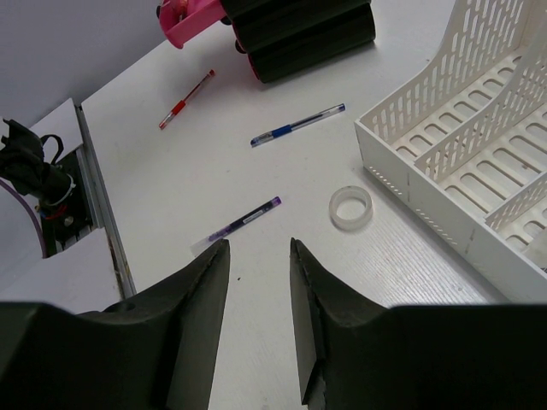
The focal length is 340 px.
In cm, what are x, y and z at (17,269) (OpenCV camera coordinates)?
(-45.4, 10.5, 58.6)

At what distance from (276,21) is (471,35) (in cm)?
25.0

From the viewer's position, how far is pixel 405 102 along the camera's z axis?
384 mm

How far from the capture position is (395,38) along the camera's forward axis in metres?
0.52

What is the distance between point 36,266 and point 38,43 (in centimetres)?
47.3

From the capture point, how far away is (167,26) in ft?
1.61

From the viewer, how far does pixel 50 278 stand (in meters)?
0.55

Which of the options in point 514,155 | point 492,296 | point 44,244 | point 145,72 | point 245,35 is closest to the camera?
point 492,296

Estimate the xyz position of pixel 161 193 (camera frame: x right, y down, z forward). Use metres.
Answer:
(-0.182, -0.027, 0.545)

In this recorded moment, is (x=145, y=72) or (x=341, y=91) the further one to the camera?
(x=145, y=72)

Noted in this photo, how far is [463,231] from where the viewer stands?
306 millimetres

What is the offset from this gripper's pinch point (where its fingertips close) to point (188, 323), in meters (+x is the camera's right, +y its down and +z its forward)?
(-0.014, 0.010, -0.071)

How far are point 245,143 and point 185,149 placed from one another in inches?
4.57

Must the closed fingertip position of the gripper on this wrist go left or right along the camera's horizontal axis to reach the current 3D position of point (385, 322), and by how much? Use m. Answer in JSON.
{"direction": "right", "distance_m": 0.019}

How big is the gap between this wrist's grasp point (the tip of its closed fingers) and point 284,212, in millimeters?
299

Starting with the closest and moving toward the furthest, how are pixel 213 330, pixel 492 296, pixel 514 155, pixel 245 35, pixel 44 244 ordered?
pixel 213 330 → pixel 492 296 → pixel 514 155 → pixel 245 35 → pixel 44 244

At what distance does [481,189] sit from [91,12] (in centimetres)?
80.7

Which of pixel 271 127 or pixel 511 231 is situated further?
pixel 271 127

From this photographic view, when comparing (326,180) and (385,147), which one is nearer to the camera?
(385,147)

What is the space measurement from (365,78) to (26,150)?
534 mm

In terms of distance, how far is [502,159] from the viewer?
1.230 feet

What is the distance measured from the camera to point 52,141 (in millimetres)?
733

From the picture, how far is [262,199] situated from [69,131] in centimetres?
52.6

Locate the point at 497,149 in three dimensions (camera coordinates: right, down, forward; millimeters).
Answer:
(255, -70, 379)

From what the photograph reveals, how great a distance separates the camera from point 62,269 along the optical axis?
0.54 m

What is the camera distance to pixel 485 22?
360 millimetres

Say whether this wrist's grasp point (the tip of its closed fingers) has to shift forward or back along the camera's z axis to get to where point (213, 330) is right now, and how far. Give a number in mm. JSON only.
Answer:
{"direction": "back", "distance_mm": 38}
